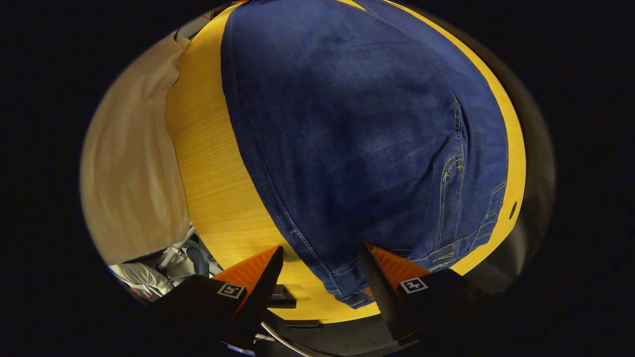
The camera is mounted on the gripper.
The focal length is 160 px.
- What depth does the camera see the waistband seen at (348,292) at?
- 0.146 metres.
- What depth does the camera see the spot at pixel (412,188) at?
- 0.124 metres.
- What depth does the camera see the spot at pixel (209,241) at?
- 0.142 metres.
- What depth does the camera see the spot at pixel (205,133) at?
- 0.113 metres.
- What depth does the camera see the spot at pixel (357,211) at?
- 0.128 metres.
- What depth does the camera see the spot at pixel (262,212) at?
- 0.131 metres.
